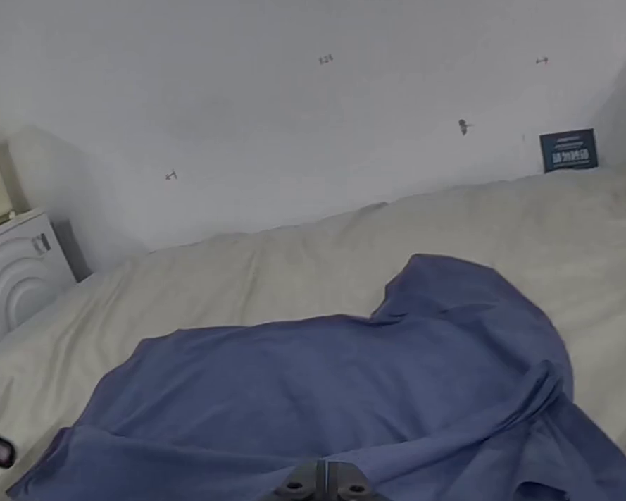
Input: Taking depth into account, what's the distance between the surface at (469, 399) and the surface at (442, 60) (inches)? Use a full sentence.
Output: In the real scene, the surface at (469, 399) and the surface at (442, 60) are separated by 38.3 in, point to point.
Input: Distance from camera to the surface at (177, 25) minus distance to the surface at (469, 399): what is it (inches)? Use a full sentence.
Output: In this image, the surface at (177, 25) is behind the surface at (469, 399) by roughly 31.9 in.
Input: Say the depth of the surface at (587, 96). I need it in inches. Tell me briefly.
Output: The depth of the surface at (587, 96) is 36.2 in.
